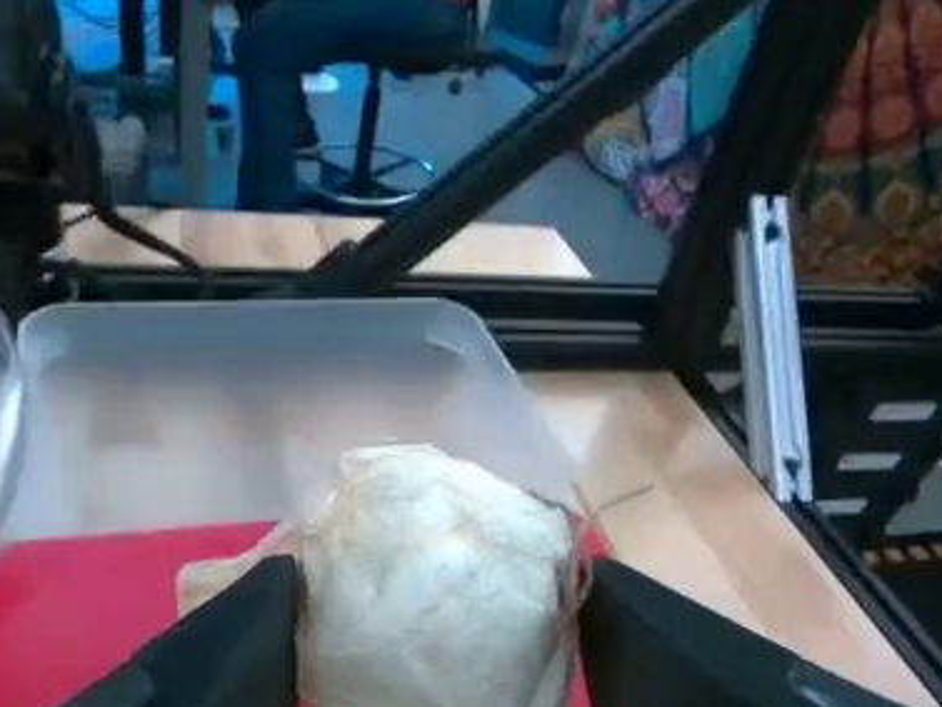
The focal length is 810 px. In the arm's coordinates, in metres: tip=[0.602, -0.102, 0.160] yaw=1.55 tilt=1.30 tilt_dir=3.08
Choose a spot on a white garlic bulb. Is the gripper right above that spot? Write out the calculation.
White garlic bulb: at (431, 635)
Going straight down, the gripper lands at: (440, 600)
Error right in the image ≈ -0.003 m
Error up in the image ≈ -0.011 m
Image right, in the arm's axes = (cos(yaw), sin(yaw)) = (cos(1.55), sin(1.55)) = (0.021, 1.000)
Image up, in the arm's axes = (-sin(yaw), cos(yaw)) = (-1.000, 0.021)
Move = error right · image right + error up · image up = -0.003 · (0.021, 1.000) + (-0.011) · (-1.000, 0.021) = (0.011, -0.003) m
Goal = tip + move = (0.602, -0.102) + (0.011, -0.003) = (0.613, -0.105) m
Length of the move = √(0.011² + (-0.003)²) = 0.011 m
Lined up (within 0.02 m)? 0.011 < 0.02, so yes
